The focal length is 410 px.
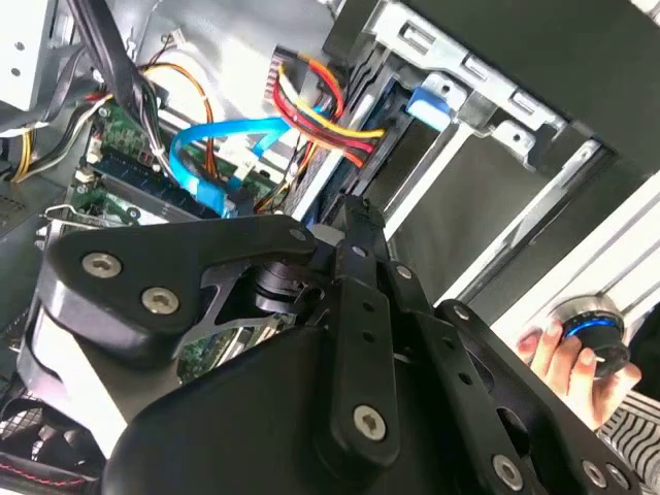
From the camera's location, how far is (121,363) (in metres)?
0.066

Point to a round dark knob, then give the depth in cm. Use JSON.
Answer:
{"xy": [593, 335], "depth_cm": 37.7}

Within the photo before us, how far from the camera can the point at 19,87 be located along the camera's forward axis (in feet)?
0.501

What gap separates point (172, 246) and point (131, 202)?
0.281 metres

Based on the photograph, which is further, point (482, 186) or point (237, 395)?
point (482, 186)

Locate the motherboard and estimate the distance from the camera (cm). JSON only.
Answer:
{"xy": [124, 134], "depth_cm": 30.9}

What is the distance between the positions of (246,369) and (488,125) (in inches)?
5.57

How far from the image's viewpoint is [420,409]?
0.080 meters

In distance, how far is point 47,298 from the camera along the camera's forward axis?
0.065 metres

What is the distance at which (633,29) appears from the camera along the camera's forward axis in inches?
5.09

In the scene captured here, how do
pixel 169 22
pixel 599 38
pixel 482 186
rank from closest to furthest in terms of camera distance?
1. pixel 599 38
2. pixel 482 186
3. pixel 169 22

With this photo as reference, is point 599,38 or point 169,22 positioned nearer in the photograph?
point 599,38

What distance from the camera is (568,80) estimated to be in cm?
13.7

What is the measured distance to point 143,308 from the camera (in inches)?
2.66

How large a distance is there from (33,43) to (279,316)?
0.440 feet

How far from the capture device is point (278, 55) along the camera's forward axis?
6.70 inches

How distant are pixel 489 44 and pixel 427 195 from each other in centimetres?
19.4

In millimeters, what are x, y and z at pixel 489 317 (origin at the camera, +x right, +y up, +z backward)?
(75, -33, -190)

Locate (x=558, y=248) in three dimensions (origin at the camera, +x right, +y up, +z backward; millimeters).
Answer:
(96, -1, -170)
